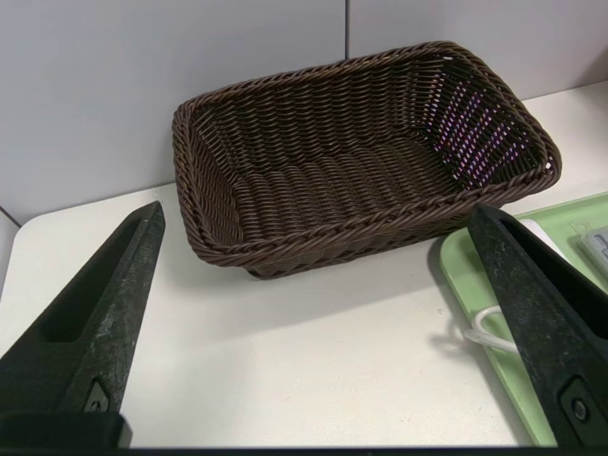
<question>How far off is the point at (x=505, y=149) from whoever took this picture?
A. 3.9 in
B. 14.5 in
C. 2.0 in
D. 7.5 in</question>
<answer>B.</answer>
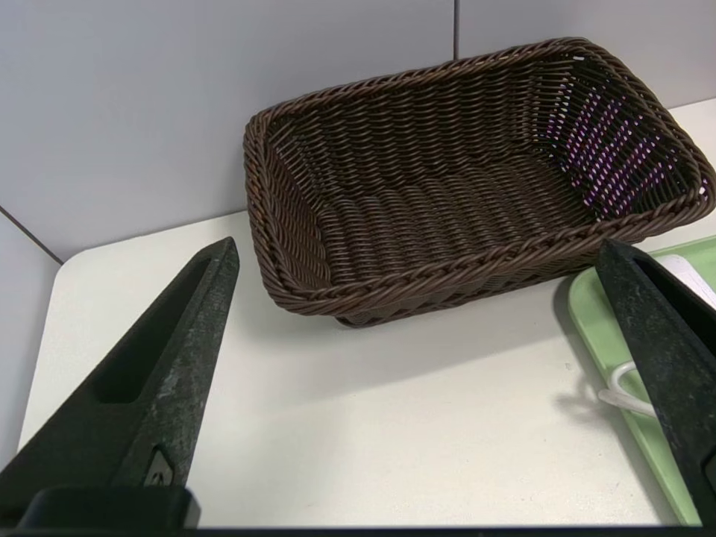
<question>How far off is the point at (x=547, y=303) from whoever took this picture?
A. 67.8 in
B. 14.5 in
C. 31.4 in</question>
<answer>B.</answer>
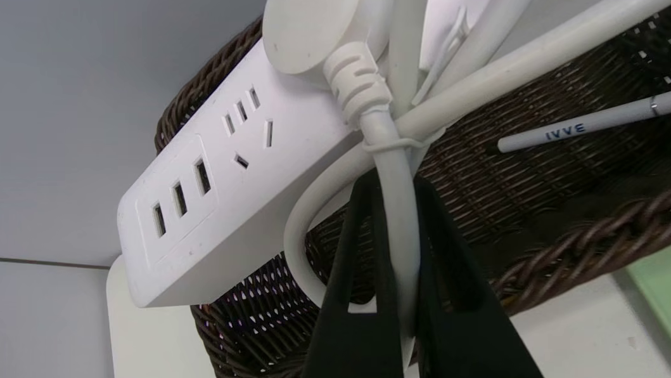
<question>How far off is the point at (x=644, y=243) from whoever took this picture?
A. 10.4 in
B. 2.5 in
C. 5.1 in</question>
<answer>C.</answer>
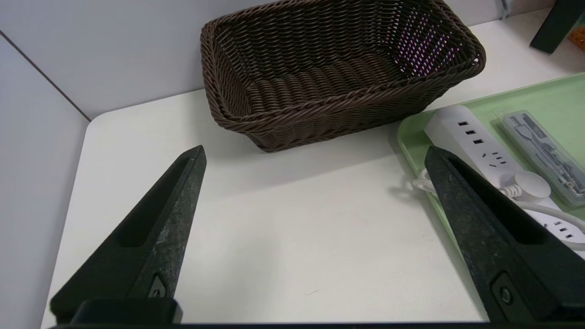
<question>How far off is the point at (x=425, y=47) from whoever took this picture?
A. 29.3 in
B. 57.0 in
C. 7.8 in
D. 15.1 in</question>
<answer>D.</answer>
